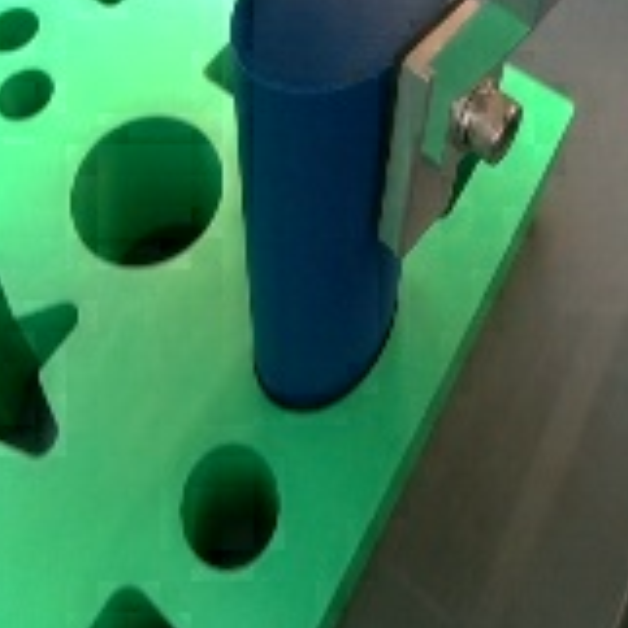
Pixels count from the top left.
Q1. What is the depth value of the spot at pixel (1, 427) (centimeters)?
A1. Around 22.0 centimeters

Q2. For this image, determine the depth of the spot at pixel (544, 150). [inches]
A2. Around 8.8 inches

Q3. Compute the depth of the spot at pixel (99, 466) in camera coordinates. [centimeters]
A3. Around 17.2 centimeters

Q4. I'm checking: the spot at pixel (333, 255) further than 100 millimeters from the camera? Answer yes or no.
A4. Yes

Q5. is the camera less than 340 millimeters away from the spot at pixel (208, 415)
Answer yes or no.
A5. Yes

